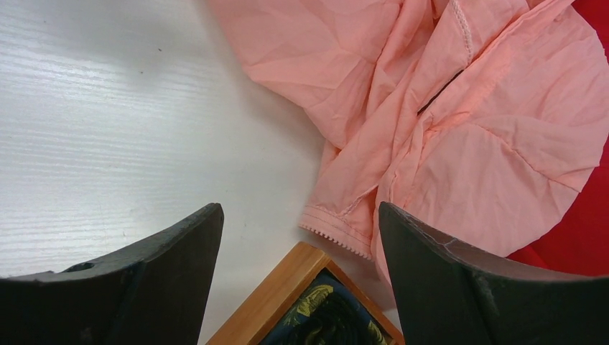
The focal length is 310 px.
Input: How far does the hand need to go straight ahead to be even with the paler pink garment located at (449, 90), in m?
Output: 0.083 metres
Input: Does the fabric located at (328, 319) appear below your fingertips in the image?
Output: yes
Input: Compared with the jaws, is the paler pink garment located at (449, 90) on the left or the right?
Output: right
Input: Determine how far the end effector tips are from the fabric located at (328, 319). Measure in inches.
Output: 3.2 inches
